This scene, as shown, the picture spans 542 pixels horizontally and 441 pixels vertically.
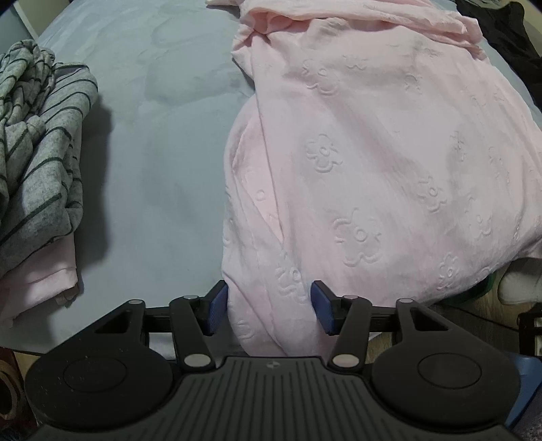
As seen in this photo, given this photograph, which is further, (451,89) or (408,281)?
(451,89)

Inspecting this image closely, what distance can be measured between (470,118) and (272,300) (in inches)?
10.84

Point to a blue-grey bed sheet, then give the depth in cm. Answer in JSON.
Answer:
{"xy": [162, 142], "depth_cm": 19.3}

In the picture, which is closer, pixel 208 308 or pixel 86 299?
pixel 208 308

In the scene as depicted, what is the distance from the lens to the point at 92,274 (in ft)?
0.528

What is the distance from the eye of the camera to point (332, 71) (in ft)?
0.633

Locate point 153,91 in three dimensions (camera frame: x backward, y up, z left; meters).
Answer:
(-0.211, 0.138, 0.122)

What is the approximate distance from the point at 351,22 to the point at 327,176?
204mm

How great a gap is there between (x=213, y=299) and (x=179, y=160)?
0.408 feet

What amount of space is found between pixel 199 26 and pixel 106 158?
8.71 inches

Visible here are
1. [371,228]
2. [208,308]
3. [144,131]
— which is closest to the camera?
[208,308]

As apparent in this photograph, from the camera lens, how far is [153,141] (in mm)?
193

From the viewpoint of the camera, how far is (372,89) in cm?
19.5

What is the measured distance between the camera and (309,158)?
176 millimetres

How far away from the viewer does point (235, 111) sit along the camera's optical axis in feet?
0.658

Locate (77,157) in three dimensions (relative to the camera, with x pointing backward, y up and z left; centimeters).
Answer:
(-16.1, 5.8, 16.6)

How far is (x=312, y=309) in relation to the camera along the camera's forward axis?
13.5 centimetres

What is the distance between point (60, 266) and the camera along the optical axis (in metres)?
0.139
